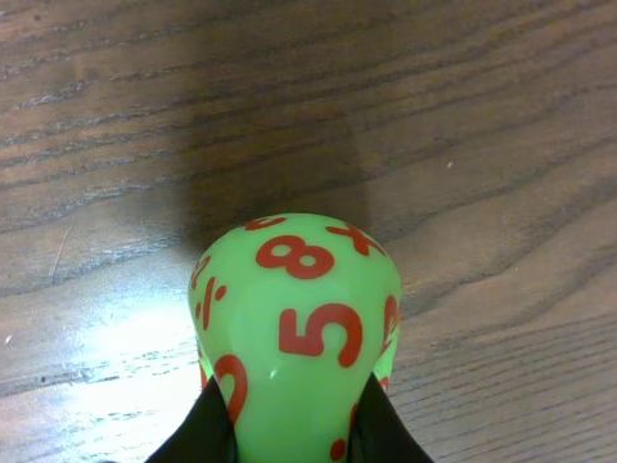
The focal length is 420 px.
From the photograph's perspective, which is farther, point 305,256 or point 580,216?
point 580,216

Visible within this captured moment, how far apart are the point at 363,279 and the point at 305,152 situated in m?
0.050

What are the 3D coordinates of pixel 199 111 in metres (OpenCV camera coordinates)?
(-0.029, -0.032, 0.111)

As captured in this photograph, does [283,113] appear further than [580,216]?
No

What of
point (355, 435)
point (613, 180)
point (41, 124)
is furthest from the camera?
point (613, 180)

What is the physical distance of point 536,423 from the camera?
0.151m

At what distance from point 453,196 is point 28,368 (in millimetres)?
137

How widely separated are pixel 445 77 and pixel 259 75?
5.2 cm

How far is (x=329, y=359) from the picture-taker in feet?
0.226

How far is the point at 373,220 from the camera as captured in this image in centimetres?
12.5

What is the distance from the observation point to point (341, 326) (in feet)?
0.234

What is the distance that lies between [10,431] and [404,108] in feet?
0.501

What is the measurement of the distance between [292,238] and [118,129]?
0.060 metres

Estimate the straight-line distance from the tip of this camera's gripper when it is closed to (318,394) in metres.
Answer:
0.029

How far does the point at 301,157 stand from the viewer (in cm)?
11.8

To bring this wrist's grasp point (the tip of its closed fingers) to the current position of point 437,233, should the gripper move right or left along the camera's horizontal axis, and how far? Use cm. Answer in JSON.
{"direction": "right", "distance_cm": 4.4}

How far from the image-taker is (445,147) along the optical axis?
0.404ft

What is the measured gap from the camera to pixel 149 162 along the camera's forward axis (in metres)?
0.112

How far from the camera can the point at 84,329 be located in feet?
0.392

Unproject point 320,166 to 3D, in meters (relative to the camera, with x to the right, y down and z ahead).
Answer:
(0.003, -0.018, 0.119)

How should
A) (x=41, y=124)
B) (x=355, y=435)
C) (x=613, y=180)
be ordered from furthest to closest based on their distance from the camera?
(x=613, y=180) → (x=41, y=124) → (x=355, y=435)

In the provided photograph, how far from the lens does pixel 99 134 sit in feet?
0.356

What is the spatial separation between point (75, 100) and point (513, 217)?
0.428ft

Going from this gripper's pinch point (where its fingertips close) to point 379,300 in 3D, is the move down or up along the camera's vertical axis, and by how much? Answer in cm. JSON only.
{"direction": "up", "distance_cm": 2.1}

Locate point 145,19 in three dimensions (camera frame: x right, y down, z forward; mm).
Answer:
(-42, -54, 104)

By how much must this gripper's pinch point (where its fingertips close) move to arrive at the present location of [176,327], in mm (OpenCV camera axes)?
(-35, -6, 29)
